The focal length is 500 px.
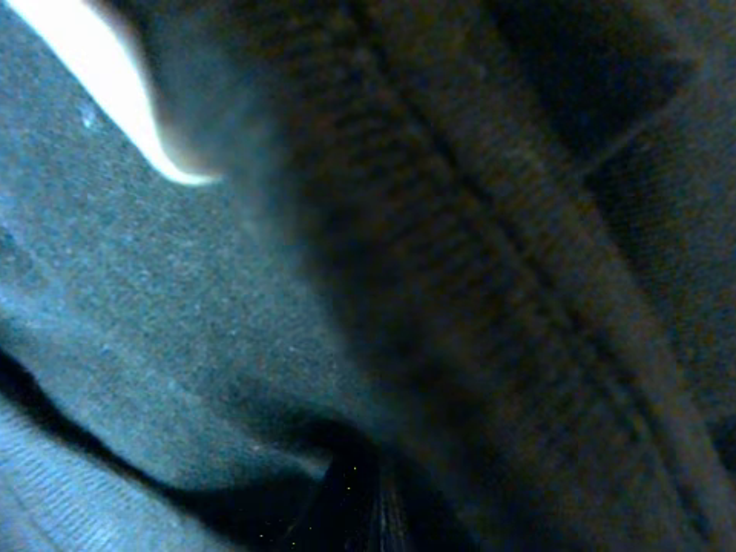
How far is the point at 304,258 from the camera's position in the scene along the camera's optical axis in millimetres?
84

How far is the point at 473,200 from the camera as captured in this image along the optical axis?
7.9 cm

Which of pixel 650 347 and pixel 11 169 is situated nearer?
pixel 650 347

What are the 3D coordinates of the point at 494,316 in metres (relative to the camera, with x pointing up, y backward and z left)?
(-0.006, -0.075, -0.019)

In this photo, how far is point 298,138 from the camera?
78 mm

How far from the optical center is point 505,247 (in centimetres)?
7.8

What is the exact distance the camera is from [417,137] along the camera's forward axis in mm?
78

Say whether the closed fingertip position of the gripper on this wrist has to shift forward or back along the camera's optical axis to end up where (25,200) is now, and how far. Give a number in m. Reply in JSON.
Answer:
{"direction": "forward", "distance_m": 0.019}

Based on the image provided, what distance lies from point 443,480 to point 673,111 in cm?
6.4

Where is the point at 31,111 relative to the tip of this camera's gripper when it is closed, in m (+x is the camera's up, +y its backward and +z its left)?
(0.069, -0.010, 0.072)

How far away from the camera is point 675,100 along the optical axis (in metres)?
0.07

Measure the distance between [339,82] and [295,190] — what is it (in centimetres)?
1.8

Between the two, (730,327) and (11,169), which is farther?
(11,169)

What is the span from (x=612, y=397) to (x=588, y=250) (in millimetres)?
23

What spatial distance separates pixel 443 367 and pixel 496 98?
0.139 ft

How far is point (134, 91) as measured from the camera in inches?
3.40

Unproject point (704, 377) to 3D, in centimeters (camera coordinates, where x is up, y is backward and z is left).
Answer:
(-1.7, -8.1, -5.6)

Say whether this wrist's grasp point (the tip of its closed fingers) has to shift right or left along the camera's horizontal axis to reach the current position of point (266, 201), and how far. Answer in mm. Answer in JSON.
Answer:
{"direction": "left", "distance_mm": 19}

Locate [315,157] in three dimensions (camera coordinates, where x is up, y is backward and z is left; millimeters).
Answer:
(19, -78, 8)

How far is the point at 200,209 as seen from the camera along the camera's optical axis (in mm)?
95

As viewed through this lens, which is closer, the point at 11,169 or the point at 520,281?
the point at 520,281

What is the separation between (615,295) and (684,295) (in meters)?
0.01

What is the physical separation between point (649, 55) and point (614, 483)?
61 mm

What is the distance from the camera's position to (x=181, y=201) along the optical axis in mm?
97

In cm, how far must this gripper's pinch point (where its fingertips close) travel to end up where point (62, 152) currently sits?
9.1
